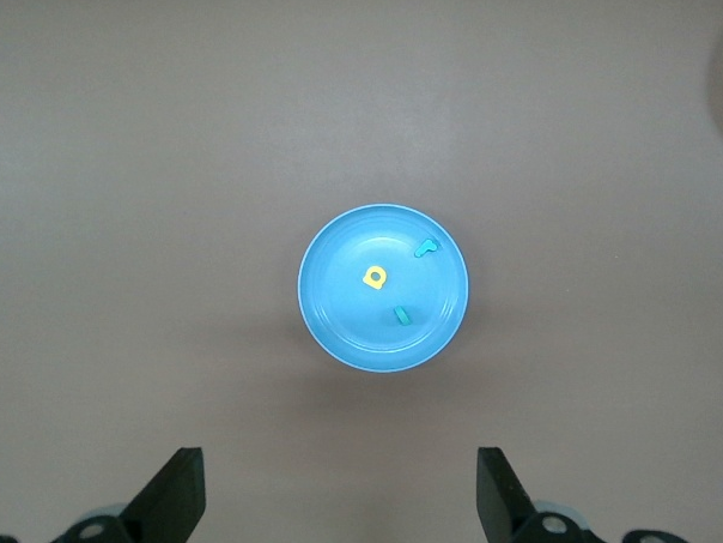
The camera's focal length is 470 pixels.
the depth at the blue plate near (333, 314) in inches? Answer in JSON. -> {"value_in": 21.9}
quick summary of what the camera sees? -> A round dish with three small plastic pieces in it sits on a plain greyish surface, with two dark gripper fingers at the bottom edge.
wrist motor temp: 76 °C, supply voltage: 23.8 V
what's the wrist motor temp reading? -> The wrist motor temperature is 76 °C.
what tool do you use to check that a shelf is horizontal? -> A spirit level
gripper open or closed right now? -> The gripper is open, with its two fingers well apart.
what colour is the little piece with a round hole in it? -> Yellow
